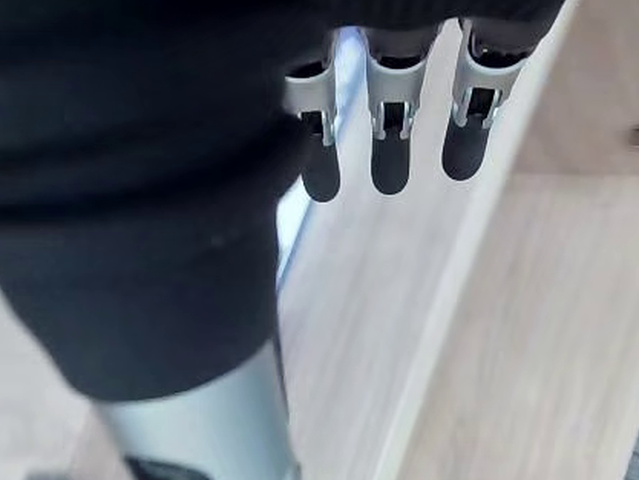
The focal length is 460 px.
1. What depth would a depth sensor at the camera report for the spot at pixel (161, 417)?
5.9 cm.
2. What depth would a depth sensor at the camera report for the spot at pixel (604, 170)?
55.2 cm.
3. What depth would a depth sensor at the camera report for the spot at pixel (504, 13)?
7.9 cm.
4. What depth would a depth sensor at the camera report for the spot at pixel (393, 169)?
17.9 cm.
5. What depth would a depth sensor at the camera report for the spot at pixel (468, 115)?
15.2 cm.
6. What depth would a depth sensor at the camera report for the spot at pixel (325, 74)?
13.0 cm.
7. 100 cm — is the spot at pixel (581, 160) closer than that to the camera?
Yes.
